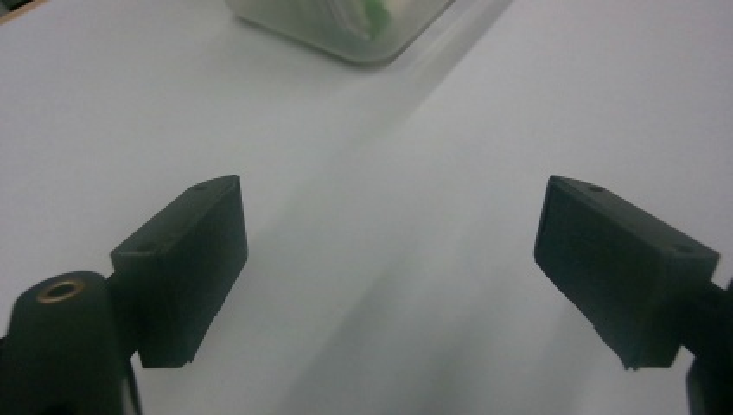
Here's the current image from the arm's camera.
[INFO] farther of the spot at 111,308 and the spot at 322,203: The spot at 322,203.
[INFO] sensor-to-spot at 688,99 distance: 6.9 inches.
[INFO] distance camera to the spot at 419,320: 5.1 inches.
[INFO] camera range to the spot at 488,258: 5.6 inches.
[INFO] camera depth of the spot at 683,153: 6.3 inches.
